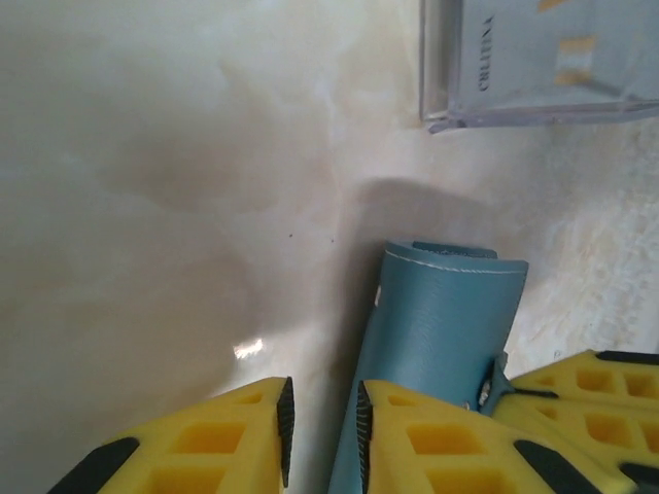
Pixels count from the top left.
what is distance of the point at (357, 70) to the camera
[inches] around 3.9 inches
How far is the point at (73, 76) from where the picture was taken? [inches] around 2.5 inches
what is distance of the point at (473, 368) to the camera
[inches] around 5.0 inches
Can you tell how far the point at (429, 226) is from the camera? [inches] around 5.4 inches
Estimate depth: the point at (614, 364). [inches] around 5.2 inches
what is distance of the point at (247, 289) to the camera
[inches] around 3.7 inches
